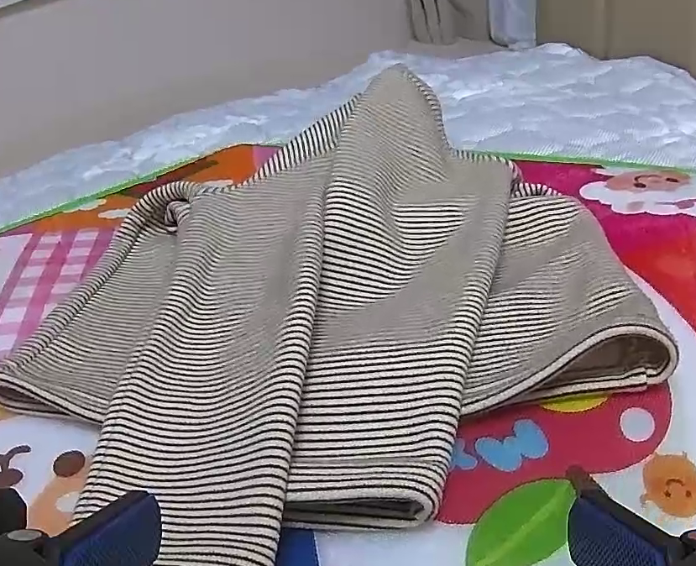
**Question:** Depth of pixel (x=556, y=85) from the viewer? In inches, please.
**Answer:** 27.7

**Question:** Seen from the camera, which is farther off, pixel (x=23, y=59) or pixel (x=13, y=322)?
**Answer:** pixel (x=23, y=59)

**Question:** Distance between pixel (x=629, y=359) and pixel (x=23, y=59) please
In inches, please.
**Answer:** 60.1

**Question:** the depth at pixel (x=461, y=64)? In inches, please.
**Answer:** 31.8

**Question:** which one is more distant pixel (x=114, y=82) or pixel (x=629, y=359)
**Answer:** pixel (x=114, y=82)

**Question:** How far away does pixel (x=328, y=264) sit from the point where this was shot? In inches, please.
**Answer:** 12.0

